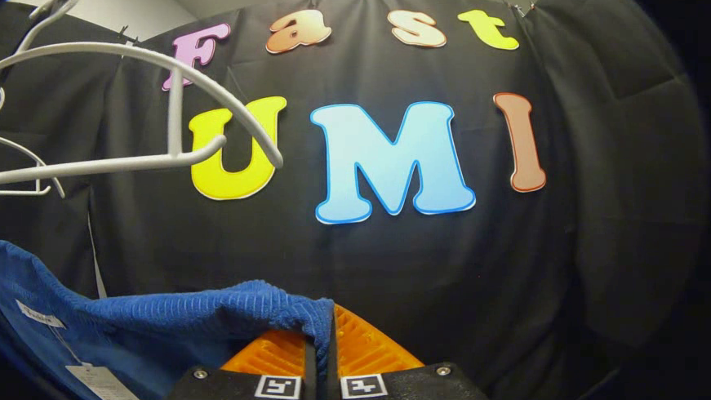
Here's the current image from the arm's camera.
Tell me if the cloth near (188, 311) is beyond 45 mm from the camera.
Yes
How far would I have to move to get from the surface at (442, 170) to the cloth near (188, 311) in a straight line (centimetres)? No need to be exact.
55 cm
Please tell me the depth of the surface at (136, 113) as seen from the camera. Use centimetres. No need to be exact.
62 cm
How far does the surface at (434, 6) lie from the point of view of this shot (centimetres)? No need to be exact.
66 cm
